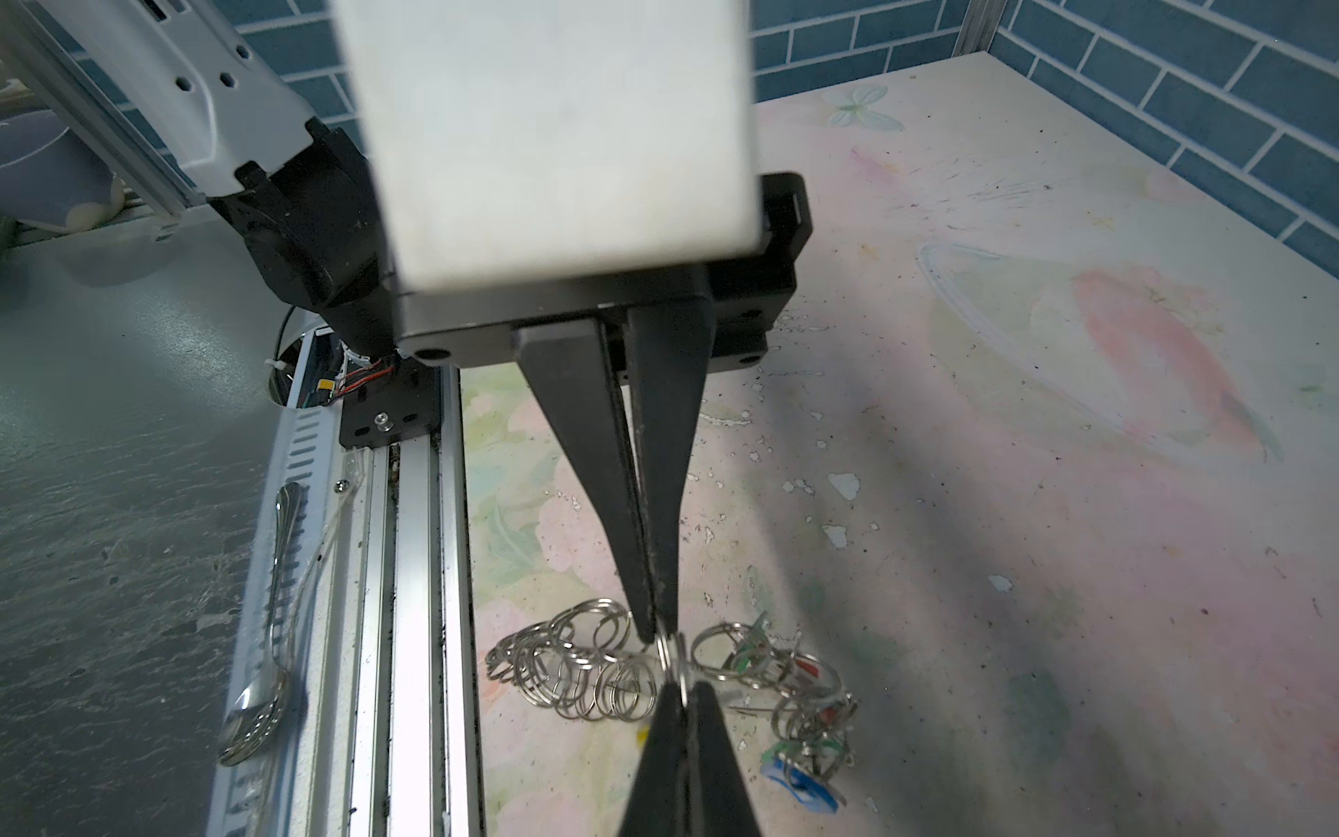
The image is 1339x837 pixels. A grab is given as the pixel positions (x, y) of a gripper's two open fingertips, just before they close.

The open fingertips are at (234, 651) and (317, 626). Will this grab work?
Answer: Yes

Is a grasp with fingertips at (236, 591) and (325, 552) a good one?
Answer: No

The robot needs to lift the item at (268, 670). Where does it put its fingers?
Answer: [[224, 708], [323, 693]]

